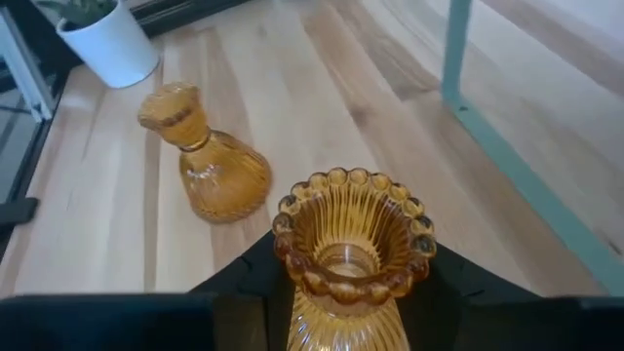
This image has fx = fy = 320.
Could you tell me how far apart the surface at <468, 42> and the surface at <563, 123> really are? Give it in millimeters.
Straight line: 115 mm.
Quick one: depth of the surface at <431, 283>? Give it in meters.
0.071 m.
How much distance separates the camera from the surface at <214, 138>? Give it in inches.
Close to 8.6 in.
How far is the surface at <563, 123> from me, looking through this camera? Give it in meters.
Somewhere near 0.221 m.
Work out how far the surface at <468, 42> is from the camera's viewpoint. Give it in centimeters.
Somewhere near 29.0 cm.
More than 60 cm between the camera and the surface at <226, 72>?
No
